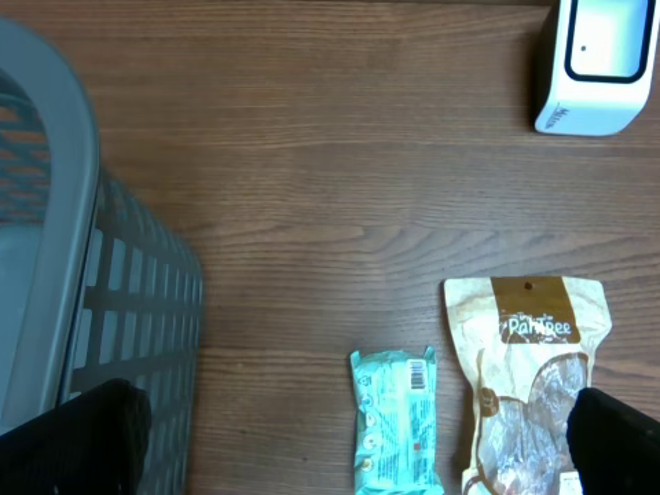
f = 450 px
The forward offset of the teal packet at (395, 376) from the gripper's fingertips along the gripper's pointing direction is 235 millimetres.
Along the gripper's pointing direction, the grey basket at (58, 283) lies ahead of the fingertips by 42 millimetres.
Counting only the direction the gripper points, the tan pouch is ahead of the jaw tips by 253 millimetres.
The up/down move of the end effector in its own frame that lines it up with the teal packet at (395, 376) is 202 millimetres down.
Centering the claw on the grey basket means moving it 87 millimetres left and 6 millimetres up.
